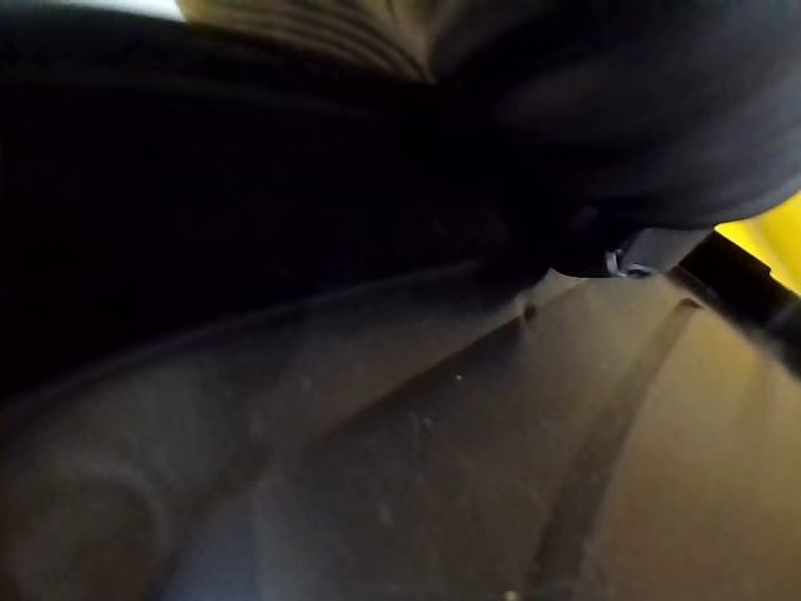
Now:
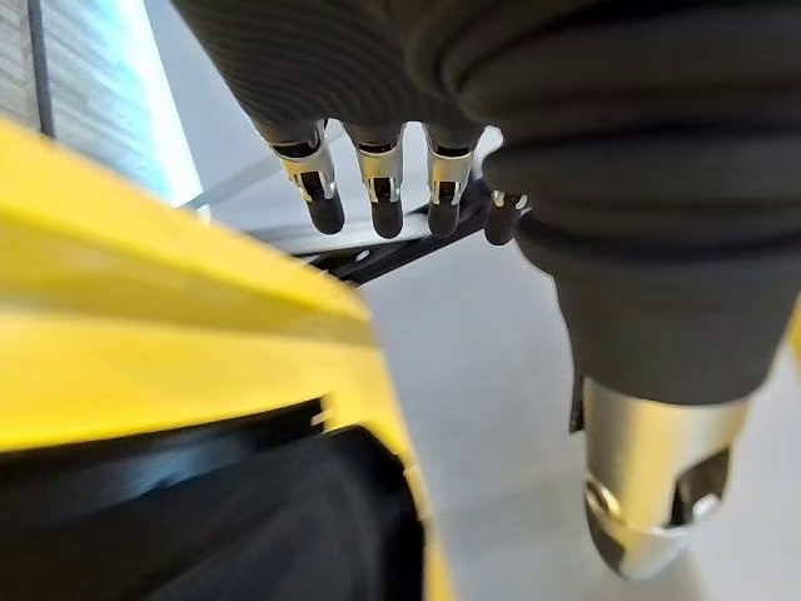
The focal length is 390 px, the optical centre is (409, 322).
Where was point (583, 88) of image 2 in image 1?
on the gripper
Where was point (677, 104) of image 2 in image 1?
on the gripper
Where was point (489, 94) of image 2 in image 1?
on the gripper
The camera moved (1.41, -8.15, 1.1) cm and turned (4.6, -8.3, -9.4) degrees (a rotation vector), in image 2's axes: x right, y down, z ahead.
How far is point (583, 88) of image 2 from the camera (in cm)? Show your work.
Match in image 1: it moves with the camera, so can't triangulate
Estimated depth ≈ 5.4 cm
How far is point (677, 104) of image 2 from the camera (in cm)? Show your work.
Match in image 1: it moves with the camera, so can't triangulate
Estimated depth ≈ 5.7 cm
